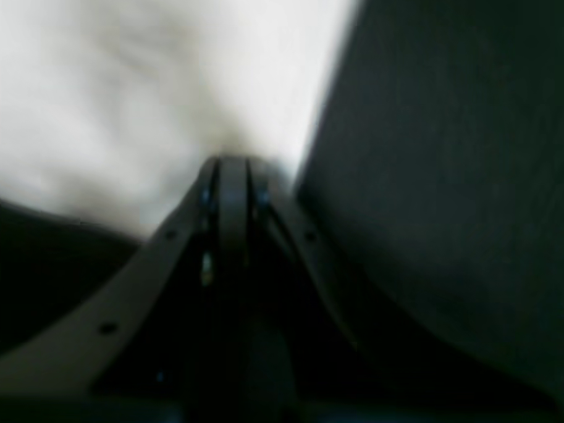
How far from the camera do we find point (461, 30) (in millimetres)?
102

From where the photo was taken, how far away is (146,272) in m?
0.068

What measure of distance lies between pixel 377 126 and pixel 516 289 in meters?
0.068

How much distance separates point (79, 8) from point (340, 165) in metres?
0.102

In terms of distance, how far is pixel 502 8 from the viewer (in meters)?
0.099

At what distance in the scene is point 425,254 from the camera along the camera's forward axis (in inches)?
4.60

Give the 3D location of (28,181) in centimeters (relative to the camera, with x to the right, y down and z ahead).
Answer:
(-10.3, -1.2, 12.5)

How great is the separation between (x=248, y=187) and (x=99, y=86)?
6.7 centimetres

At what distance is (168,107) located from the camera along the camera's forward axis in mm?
112

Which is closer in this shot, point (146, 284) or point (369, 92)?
point (146, 284)

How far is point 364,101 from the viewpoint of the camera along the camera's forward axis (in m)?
0.108

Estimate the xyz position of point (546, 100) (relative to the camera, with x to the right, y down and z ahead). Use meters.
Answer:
(0.074, -0.031, 0.104)

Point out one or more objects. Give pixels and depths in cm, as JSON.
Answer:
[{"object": "cloth", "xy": [60, 91], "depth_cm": 11.4}]

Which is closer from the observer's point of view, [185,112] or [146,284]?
[146,284]

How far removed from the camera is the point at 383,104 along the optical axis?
0.107 m

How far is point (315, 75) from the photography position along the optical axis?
4.18 inches

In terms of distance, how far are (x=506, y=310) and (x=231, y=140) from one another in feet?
0.345
